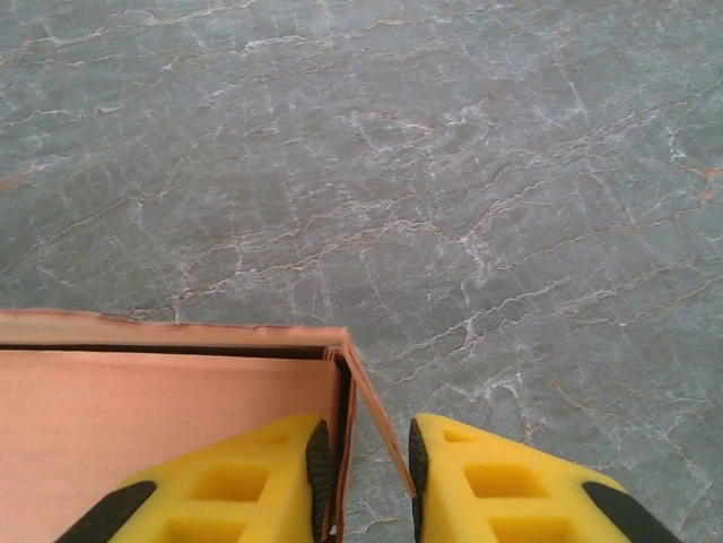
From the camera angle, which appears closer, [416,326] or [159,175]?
[416,326]

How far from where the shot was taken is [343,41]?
28.1 centimetres

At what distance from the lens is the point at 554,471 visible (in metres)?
0.066

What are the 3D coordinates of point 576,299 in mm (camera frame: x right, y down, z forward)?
(105, 16, 218)

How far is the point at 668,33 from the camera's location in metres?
0.296

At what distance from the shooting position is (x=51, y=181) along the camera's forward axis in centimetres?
23.3

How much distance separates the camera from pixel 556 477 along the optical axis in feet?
0.212

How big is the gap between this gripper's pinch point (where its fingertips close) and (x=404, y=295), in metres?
0.125

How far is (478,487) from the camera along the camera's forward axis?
71 mm

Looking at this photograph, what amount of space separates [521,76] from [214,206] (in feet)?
0.665

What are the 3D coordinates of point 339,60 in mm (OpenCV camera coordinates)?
(-17, -129, 274)

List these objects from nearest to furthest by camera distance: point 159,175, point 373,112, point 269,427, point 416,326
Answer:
point 269,427 < point 416,326 < point 159,175 < point 373,112

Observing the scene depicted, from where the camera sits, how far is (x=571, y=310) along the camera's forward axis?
8.50 inches

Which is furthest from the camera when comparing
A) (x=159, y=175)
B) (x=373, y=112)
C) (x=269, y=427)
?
(x=373, y=112)

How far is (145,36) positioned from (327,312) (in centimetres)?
21.6

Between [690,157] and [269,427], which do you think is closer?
[269,427]

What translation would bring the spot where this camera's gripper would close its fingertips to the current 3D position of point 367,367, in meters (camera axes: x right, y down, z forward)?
(0.000, 0.010, 0.108)

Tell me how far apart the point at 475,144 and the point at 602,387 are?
0.143 meters

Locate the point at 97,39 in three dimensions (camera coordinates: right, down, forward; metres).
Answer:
(-0.168, -0.143, 0.274)

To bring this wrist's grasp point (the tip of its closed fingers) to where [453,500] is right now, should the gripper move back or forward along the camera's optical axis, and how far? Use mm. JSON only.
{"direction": "back", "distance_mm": 34}

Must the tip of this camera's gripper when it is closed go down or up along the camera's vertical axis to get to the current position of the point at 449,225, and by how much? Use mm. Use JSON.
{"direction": "up", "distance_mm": 57}

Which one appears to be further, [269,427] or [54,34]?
[54,34]

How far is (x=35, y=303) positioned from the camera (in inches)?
8.13

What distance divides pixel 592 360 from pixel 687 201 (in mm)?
114

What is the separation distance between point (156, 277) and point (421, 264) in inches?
5.14

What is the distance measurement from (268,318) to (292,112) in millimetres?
124

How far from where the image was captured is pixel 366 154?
24.7cm
